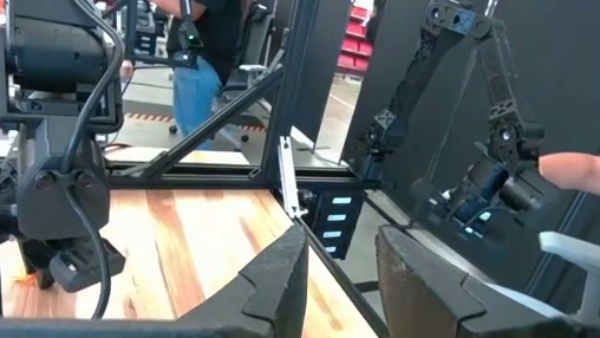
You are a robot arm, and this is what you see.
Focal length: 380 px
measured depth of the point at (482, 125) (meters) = 2.119
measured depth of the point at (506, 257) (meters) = 1.936
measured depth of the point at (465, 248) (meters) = 2.151
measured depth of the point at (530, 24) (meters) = 1.804
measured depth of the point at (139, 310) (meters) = 0.417
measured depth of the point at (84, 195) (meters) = 0.269
